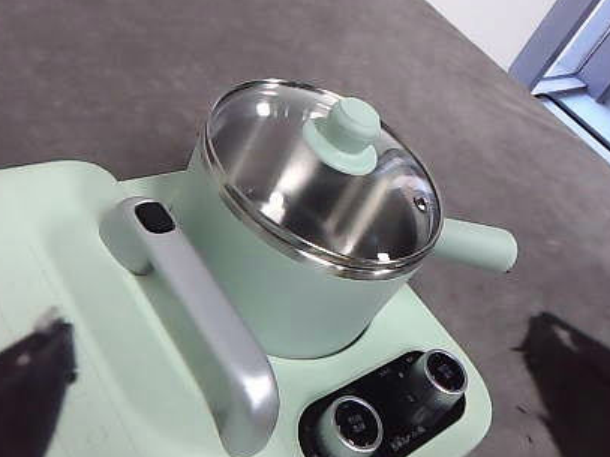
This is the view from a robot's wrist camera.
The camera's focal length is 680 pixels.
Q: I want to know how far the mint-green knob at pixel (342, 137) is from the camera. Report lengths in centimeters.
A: 38.6 centimeters
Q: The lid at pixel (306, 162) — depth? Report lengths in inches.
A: 15.5 inches
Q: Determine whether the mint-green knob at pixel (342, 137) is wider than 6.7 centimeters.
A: no
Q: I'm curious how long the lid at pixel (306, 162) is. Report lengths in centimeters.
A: 15.4 centimeters
